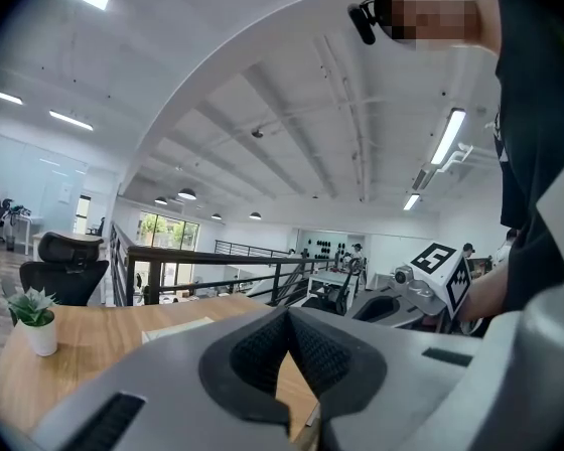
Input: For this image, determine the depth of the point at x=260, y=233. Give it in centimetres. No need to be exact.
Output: It's about 660 centimetres away.
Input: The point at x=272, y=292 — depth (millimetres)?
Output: About 1897 millimetres from the camera.
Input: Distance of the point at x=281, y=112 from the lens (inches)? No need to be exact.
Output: The camera is 104 inches from the point at x=281, y=112.
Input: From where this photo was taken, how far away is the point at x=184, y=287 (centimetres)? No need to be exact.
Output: About 91 centimetres from the camera.
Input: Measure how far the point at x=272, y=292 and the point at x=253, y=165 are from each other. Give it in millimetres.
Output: Roughly 4209 millimetres.
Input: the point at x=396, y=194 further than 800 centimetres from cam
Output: no
